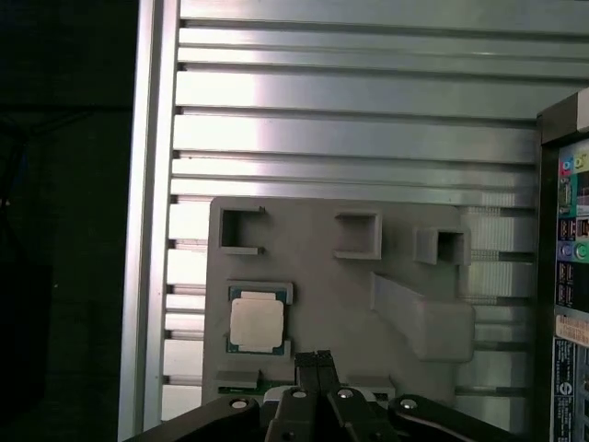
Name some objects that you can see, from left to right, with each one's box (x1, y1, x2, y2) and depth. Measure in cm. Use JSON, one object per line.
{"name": "gray plastic block", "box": [202, 197, 463, 403], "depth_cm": 31.6}
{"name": "gray plastic block", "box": [215, 370, 260, 390], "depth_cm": 29.4}
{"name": "gray plastic block", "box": [218, 205, 265, 255], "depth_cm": 30.7}
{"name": "gray plastic block", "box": [228, 280, 294, 305], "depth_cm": 30.5}
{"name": "gray plastic block", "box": [333, 210, 382, 260], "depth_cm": 31.6}
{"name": "gray plastic block", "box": [371, 273, 475, 362], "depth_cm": 17.5}
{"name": "gray plastic block", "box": [413, 227, 471, 265], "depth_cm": 27.6}

